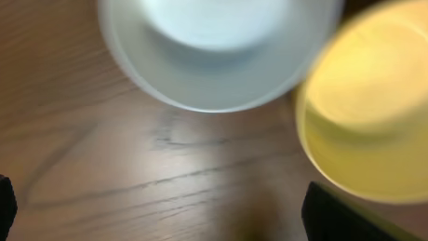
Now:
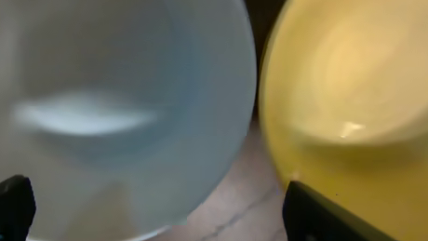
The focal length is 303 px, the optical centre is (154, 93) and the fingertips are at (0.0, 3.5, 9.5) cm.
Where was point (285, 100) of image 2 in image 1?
[309, 80]
